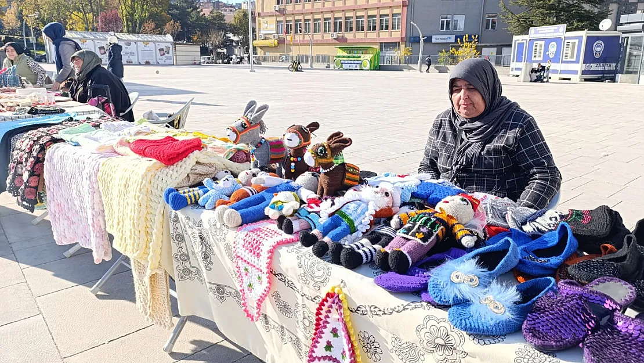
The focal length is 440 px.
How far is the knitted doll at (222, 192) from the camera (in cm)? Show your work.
Edge pixels: (198, 203), (236, 178)
Physical size across the line of sight ≈ 20.8 cm
Size in the image = √((236 - 198)² + (203 - 178)²) = 45 px
Depth = focal length × physical size / size in the image = 440 × 20.8 / 45 = 203.4 cm
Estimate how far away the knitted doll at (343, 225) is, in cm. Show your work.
Edge pixels: (299, 242), (400, 190)
Physical size across the line of sight ≈ 40.2 cm
Size in the image = √((400 - 299)² + (242 - 190)²) = 114 px
Depth = focal length × physical size / size in the image = 440 × 40.2 / 114 = 155.2 cm
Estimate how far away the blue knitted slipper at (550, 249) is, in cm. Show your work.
Edge pixels: (519, 270), (575, 238)
Physical size across the line of sight ≈ 20.4 cm
Size in the image = √((575 - 519)² + (270 - 238)²) = 64 px
Depth = focal length × physical size / size in the image = 440 × 20.4 / 64 = 140.2 cm
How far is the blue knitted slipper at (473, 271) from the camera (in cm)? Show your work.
Edge pixels: (428, 293), (519, 255)
Physical size across the line of sight ≈ 26.9 cm
Size in the image = √((519 - 428)² + (293 - 255)²) = 99 px
Depth = focal length × physical size / size in the image = 440 × 26.9 / 99 = 119.6 cm
